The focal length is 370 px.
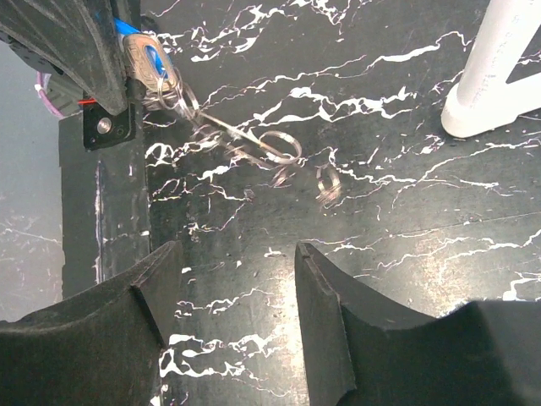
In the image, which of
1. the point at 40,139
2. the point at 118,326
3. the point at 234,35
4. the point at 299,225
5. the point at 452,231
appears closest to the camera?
the point at 118,326

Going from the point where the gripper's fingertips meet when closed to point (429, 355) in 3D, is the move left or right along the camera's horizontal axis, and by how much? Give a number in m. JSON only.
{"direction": "right", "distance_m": 0.033}

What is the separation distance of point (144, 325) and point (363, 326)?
58 millimetres

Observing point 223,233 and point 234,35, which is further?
point 234,35

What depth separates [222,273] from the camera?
35.5 centimetres

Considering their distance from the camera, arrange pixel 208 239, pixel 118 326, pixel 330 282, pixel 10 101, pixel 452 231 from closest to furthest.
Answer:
pixel 118 326
pixel 330 282
pixel 452 231
pixel 208 239
pixel 10 101

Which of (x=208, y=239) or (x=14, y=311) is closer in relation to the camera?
(x=208, y=239)

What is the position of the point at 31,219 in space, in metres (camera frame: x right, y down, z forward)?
(-0.299, 0.021, 0.443)

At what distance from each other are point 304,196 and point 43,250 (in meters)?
0.323

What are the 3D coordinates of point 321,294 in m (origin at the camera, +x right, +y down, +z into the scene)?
(0.012, 0.022, 0.089)

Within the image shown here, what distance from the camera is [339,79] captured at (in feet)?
1.172

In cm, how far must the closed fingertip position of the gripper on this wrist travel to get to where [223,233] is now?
21.7

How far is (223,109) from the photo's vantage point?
39.0 centimetres

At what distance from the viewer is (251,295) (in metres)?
0.342

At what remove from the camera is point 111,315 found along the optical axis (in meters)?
0.075

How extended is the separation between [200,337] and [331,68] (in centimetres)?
29.1

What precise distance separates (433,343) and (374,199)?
0.294m

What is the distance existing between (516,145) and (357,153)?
0.125m

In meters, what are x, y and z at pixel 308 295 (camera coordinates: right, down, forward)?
(0.011, 0.028, 0.110)

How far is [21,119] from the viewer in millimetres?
484

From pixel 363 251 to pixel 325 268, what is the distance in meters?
0.223

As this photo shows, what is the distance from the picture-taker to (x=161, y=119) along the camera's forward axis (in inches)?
16.22

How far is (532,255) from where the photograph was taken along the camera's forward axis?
0.284 meters

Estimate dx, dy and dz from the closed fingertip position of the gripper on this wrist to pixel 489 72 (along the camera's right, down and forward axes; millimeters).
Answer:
(141, -95, 68)

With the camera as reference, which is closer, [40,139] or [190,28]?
[190,28]

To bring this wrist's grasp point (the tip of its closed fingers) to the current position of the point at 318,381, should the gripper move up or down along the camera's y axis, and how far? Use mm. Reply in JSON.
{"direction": "down", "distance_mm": 27}

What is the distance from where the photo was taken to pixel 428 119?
325 millimetres
